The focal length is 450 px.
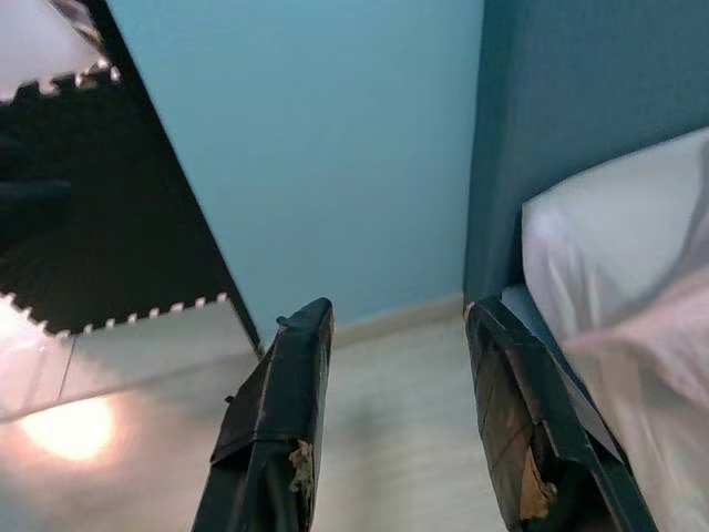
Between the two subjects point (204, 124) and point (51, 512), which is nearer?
point (204, 124)

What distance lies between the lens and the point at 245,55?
529 mm

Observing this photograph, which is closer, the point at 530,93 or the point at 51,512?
the point at 530,93

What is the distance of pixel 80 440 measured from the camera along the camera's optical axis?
33.86 inches

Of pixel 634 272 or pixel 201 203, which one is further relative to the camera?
pixel 201 203

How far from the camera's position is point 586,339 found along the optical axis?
0.499 meters

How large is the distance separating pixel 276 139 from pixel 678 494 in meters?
0.592

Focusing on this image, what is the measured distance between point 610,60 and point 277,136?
1.388ft

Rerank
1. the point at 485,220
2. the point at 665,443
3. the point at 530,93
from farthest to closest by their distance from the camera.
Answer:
1. the point at 485,220
2. the point at 530,93
3. the point at 665,443

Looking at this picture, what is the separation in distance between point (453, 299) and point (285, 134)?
50.9cm

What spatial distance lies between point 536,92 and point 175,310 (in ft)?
2.842

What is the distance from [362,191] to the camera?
0.712 meters

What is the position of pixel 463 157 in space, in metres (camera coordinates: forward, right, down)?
(0.706, 0.172, -0.166)

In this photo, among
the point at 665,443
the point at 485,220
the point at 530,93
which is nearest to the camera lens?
the point at 665,443

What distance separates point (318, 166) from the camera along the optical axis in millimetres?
659

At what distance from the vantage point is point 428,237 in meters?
0.814

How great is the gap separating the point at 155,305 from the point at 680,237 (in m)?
0.962

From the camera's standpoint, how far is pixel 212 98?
556 mm

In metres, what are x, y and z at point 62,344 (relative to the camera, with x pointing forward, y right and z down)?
(1.006, -0.656, 0.180)

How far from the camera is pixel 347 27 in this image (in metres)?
0.531

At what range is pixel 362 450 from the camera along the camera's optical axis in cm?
80.3

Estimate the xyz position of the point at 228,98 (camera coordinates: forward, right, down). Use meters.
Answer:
(0.560, -0.157, -0.207)

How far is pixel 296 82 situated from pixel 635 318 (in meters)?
0.462
